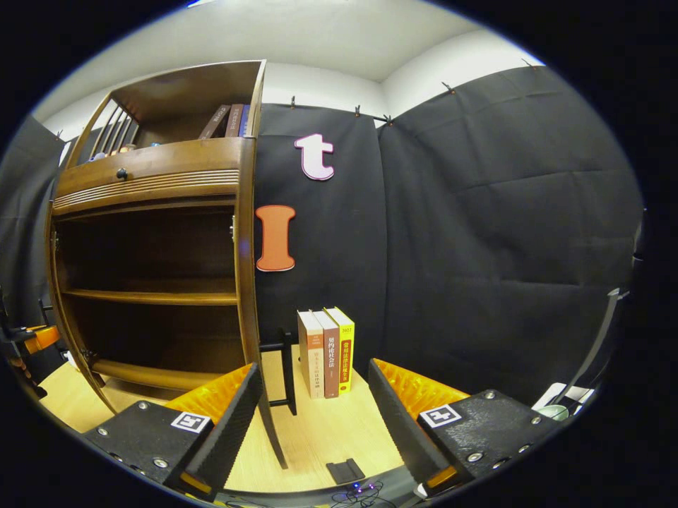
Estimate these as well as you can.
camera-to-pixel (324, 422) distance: 45.3 centimeters
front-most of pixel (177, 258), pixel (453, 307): pixel (177, 258)
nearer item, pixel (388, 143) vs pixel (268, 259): pixel (268, 259)
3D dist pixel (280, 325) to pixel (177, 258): 59.5 centimeters
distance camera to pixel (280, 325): 102.0 centimeters
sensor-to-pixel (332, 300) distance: 111.3 centimeters
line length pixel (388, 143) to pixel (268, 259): 104.5 centimeters
